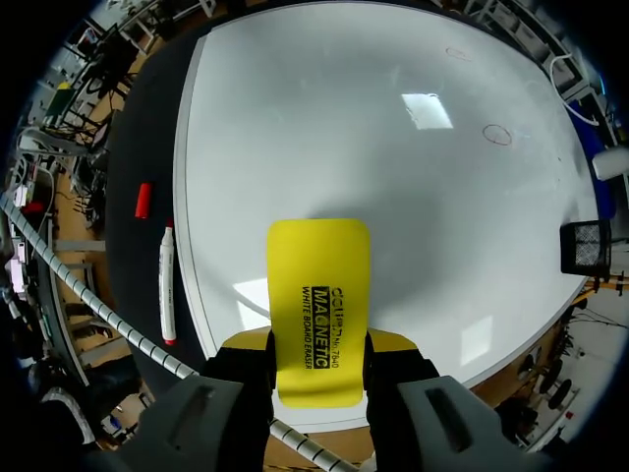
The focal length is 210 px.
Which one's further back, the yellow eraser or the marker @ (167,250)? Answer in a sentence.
The marker lies farther out.
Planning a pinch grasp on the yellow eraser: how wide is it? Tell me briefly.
The yellow eraser: about 4.3 cm.
